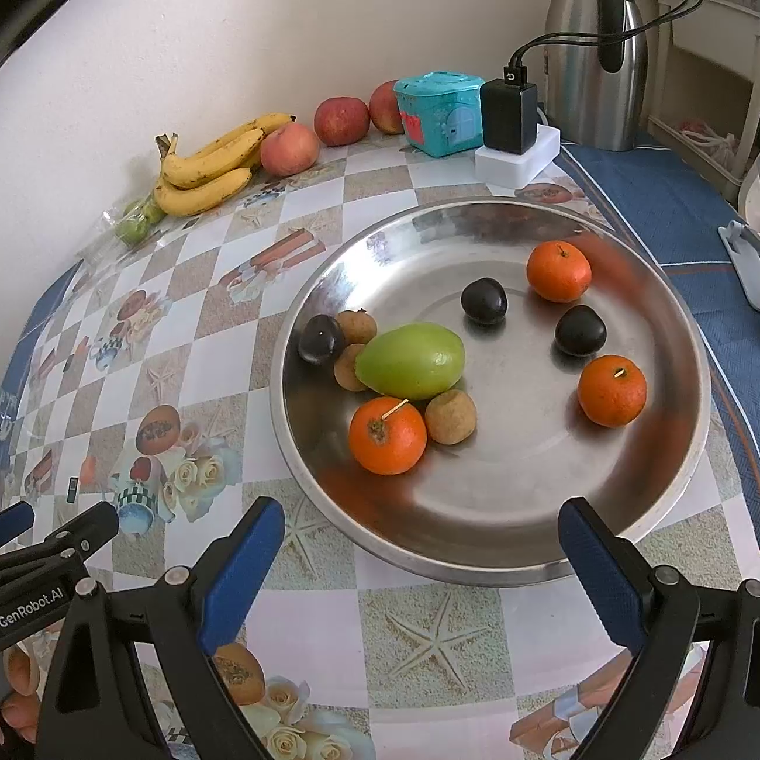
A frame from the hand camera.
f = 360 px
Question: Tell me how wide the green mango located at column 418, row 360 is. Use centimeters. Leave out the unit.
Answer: 3.7

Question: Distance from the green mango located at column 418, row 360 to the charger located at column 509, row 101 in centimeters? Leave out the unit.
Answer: 23.6

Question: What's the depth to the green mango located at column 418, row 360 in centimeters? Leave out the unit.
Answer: 16.5

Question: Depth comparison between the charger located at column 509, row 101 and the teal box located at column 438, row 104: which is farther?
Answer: teal box

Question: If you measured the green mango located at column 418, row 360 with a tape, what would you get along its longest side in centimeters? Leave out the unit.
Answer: 5.3

